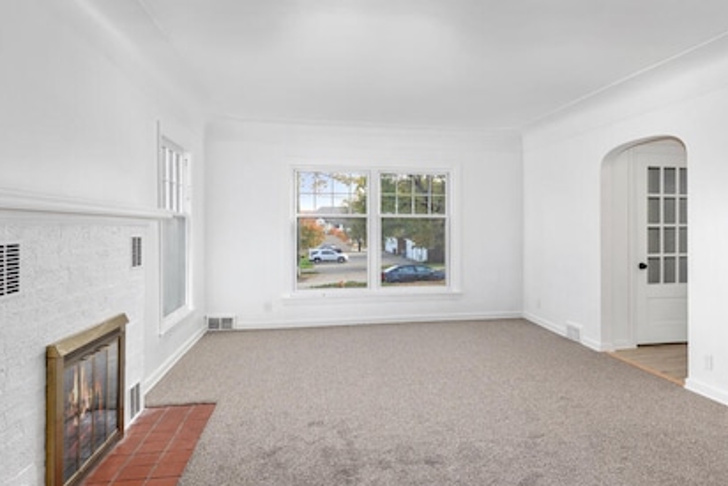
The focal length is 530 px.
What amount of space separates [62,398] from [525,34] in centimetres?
325

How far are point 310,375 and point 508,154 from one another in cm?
404

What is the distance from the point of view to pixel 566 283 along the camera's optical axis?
5841 mm

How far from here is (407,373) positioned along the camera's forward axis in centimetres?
459

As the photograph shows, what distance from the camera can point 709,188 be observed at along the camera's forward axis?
3.81 m

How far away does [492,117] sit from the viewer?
5883 mm

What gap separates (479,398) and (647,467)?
1332 mm

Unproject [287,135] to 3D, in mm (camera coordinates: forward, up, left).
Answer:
(6527, 1321, 915)

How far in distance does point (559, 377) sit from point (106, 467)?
3292 mm

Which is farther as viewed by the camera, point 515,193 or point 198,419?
point 515,193

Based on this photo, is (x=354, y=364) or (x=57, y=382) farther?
(x=354, y=364)

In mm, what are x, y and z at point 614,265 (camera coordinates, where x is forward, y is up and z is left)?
(5157, -232, -2537)

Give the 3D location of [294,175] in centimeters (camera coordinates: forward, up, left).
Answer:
(662, 84, 84)

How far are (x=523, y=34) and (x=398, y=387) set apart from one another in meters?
2.76

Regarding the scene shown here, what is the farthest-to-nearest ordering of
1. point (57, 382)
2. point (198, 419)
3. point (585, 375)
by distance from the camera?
1. point (585, 375)
2. point (198, 419)
3. point (57, 382)

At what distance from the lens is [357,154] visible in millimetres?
6680

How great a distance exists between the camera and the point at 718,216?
374cm

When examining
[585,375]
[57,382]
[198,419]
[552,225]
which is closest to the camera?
[57,382]

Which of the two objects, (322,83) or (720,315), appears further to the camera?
(322,83)

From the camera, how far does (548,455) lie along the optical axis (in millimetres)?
2929

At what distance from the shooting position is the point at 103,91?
342 cm

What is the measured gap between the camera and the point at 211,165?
645 cm

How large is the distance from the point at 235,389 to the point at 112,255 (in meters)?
1.56
